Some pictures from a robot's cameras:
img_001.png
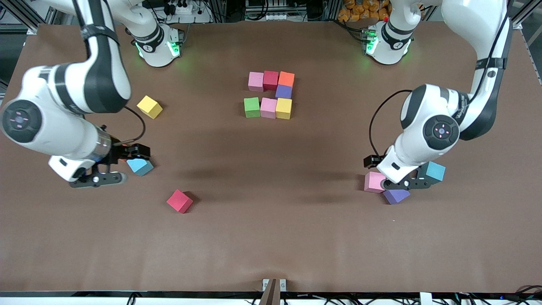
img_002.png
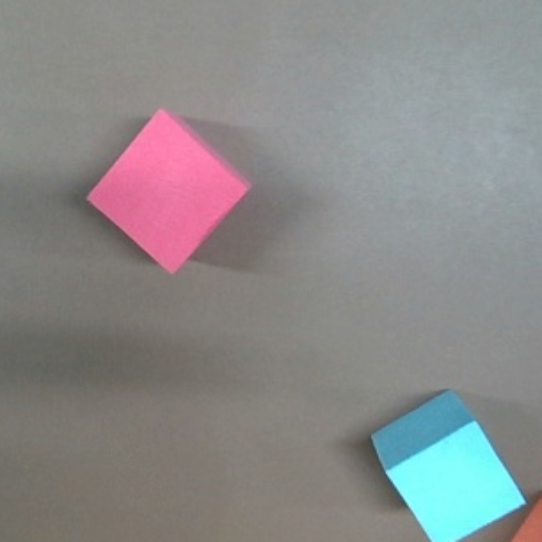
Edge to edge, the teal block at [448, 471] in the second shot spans 58 mm.
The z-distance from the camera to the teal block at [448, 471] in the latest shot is 388 mm.
